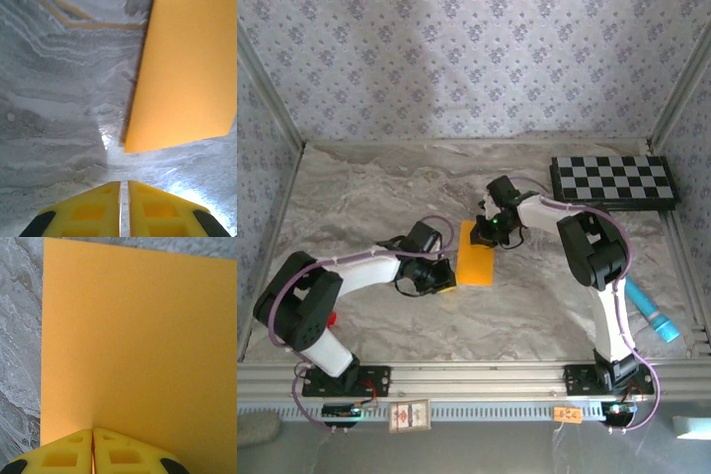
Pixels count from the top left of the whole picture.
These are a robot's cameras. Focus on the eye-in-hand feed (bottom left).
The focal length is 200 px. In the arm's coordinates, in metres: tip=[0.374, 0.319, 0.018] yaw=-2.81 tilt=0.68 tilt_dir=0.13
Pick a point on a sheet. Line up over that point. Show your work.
Sheet: pixel (148, 340)
Where the gripper would land: (95, 436)
Error right in the picture ≈ 0.024 m
Error up in the picture ≈ 0.048 m
Picture right, in the arm's axes = (cos(yaw), sin(yaw)) = (cos(-2.81), sin(-2.81)) = (-0.946, -0.326)
Picture up, in the arm's axes = (-sin(yaw), cos(yaw)) = (0.326, -0.946)
Move = error right · picture right + error up · picture up = 0.024 · (-0.946, -0.326) + 0.048 · (0.326, -0.946) = (-0.007, -0.053) m
Target = tip + move = (0.374, 0.319) + (-0.007, -0.053) = (0.367, 0.266) m
Distance to move = √((-0.007)² + (-0.053)²) = 0.053 m
Lined up already (within 0.02 m)? 0.053 ≥ 0.02, so no
